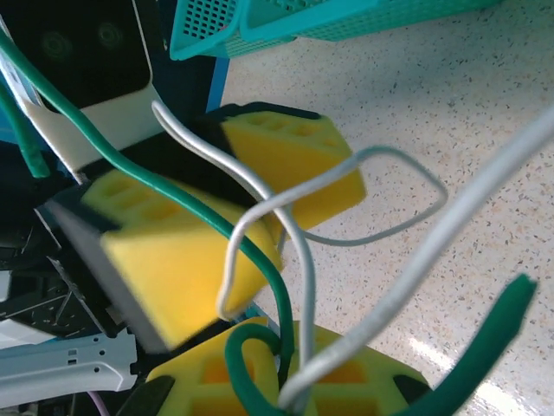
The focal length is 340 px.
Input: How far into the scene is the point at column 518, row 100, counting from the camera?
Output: Along the camera's viewing axis, the point at column 518, row 100 is 235 mm out.
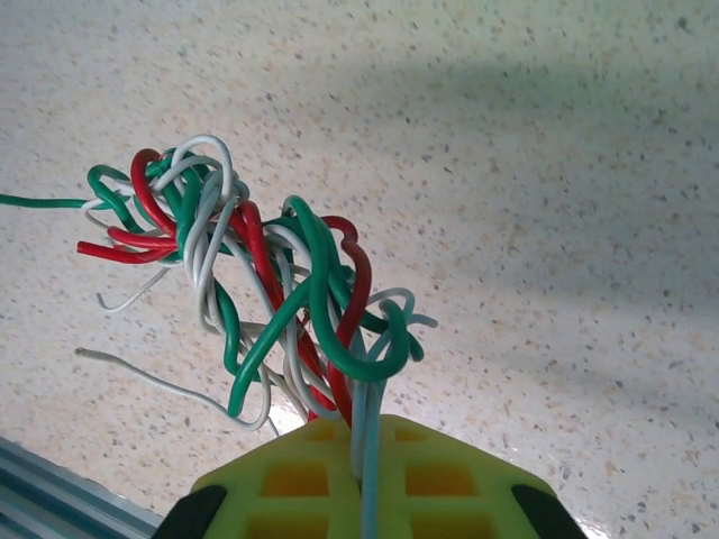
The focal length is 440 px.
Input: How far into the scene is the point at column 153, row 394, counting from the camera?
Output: Along the camera's viewing axis, the point at column 153, row 394 is 267 mm out.
